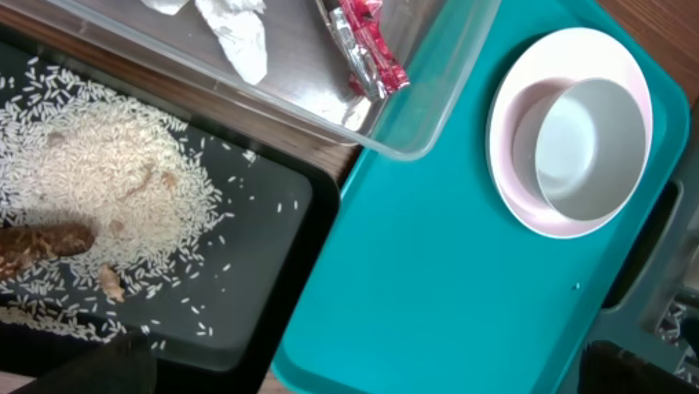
Quick one: the spot at pixel (103,289) or the spot at pixel (343,312), which is farther out from the camera? Tell me briefly.
The farther one is the spot at pixel (343,312).
Quick one: the spot at pixel (69,53) or the spot at pixel (420,3), which is farther out from the camera? Tell me briefly.
The farther one is the spot at pixel (420,3).
Please give distance of the spot at pixel (103,289) from the spot at pixel (420,3). (Unit: centimetres) Tell me briefly.
My estimate is 31 centimetres.
